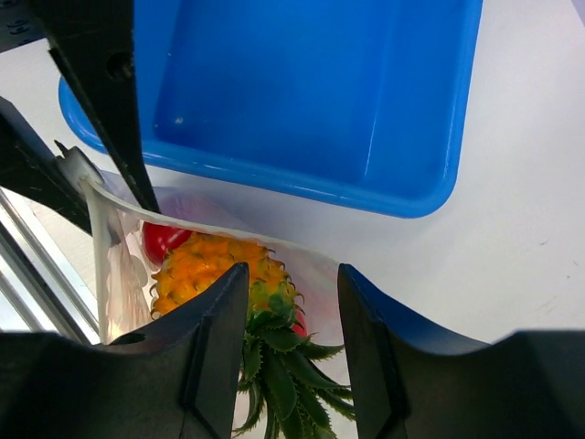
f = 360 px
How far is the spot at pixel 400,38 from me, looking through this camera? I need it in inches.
16.0 inches or so.
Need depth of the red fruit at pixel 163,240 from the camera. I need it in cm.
The red fruit at pixel 163,240 sits about 27.2 centimetres away.
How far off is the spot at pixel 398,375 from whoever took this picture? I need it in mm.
About 63 millimetres from the camera.
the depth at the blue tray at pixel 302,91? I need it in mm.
Looks like 401 millimetres.
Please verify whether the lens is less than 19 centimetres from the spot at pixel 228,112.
No.
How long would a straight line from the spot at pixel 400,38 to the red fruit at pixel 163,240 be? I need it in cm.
About 34.3 centimetres apart.
